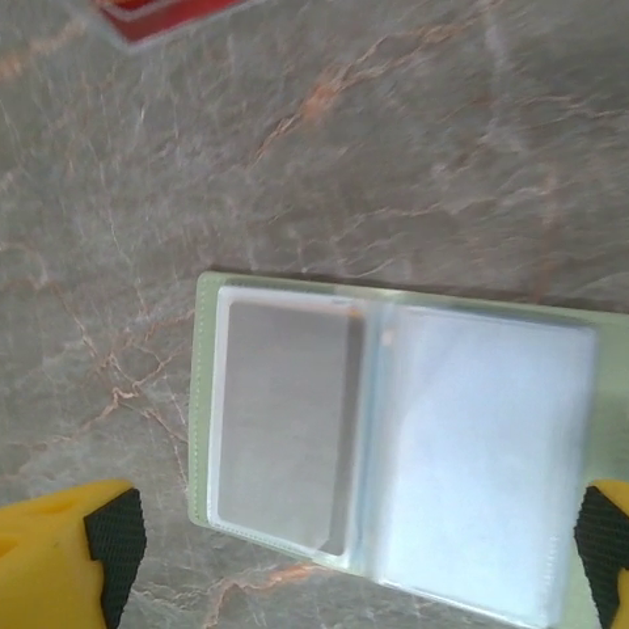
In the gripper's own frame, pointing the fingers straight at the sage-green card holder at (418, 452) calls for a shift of 0.020 m right and 0.044 m down.
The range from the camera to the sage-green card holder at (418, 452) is 0.170 m.
